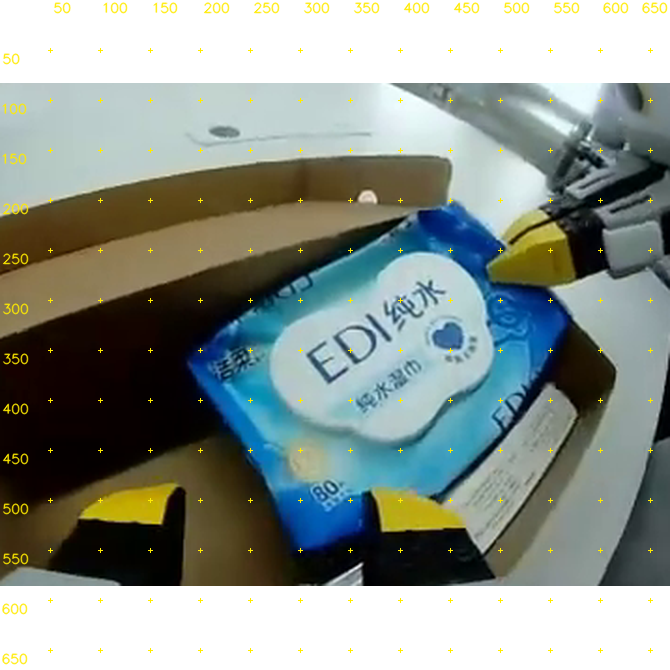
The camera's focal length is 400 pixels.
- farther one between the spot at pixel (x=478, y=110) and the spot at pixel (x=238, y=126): The spot at pixel (x=478, y=110).
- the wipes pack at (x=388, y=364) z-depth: 16.8 centimeters.
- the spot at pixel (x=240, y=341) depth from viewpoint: 16.7 centimeters.
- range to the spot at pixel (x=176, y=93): 52.6 centimeters.
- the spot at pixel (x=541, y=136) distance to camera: 176.0 centimeters.
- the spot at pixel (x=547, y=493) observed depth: 14.1 centimeters.
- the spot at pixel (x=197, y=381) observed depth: 15.9 centimeters.
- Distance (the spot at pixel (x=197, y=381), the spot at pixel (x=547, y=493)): 15.8 centimeters.
